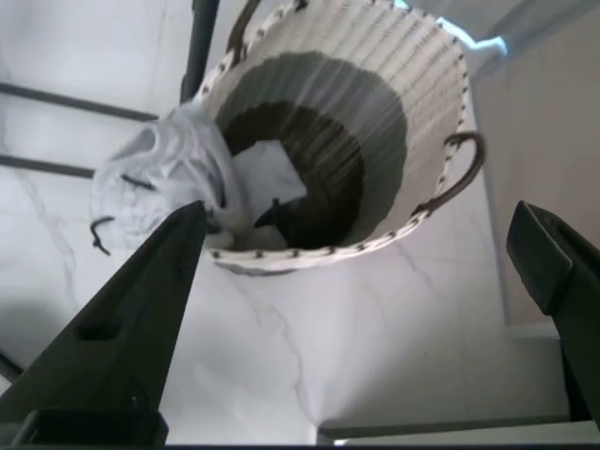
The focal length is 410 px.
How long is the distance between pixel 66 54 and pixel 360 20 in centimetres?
62.3

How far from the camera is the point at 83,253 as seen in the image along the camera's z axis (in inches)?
31.08

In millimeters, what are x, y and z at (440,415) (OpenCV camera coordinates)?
(343, 465, 960)

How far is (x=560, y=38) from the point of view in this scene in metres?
1.015

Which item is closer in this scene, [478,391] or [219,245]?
[219,245]

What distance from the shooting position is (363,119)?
0.833 metres

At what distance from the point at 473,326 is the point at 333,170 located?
1.843 ft

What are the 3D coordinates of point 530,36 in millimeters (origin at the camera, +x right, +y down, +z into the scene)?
(674, -550, 1127)

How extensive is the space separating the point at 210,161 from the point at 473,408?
940mm

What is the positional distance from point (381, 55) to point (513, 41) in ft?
2.734

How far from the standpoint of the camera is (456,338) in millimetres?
1016

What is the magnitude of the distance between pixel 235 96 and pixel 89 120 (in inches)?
14.16

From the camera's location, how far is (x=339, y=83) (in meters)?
0.768

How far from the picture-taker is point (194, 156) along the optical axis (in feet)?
1.353

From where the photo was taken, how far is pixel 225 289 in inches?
33.73

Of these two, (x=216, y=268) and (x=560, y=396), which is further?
(x=560, y=396)

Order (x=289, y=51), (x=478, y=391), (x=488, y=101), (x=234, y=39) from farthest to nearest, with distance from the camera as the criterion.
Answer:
1. (x=488, y=101)
2. (x=478, y=391)
3. (x=289, y=51)
4. (x=234, y=39)

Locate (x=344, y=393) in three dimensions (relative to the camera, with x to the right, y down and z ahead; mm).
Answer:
(99, 373, 892)

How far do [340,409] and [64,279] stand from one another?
615 millimetres

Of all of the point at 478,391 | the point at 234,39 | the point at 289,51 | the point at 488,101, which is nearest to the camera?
the point at 234,39

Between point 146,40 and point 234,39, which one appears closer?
point 234,39

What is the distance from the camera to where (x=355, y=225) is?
0.782 m

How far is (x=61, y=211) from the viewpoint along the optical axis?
0.793 m
